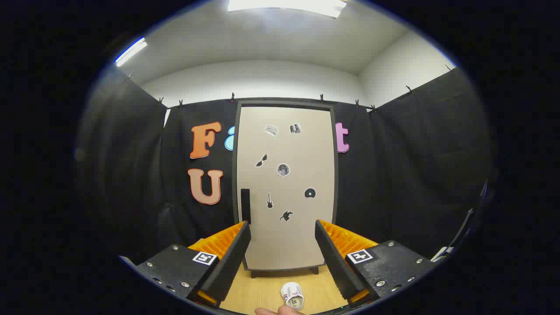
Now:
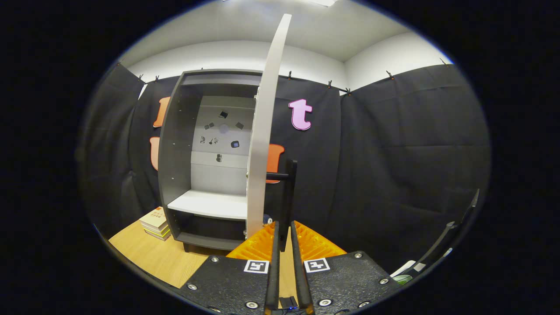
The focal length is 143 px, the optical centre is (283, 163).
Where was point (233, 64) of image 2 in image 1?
[259, 90]
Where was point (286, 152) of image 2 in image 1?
hidden
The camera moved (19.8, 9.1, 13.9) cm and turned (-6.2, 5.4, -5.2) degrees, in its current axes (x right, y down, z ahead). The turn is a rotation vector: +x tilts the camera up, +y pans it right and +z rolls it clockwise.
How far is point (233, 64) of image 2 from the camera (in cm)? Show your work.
Match in image 1: (259, 90)
Lens distortion: too large to triangulate
Estimated depth: about 95.3 cm
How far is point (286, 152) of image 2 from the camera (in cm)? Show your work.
Match in image 1: hidden, so can't triangulate
Estimated depth: about 98.0 cm
